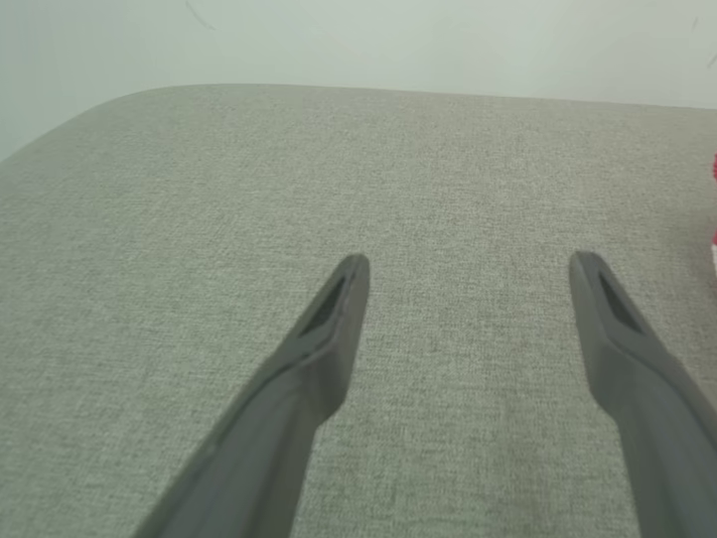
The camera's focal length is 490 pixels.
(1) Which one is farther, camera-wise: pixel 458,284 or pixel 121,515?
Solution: Pixel 458,284.
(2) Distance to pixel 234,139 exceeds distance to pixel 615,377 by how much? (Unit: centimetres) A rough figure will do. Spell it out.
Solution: Twenty-seven centimetres.
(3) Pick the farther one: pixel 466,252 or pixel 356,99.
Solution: Pixel 356,99.
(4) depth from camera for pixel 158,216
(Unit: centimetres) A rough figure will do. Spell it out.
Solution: Twenty-eight centimetres.
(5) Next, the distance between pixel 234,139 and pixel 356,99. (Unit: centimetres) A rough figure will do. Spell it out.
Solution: Ten centimetres.
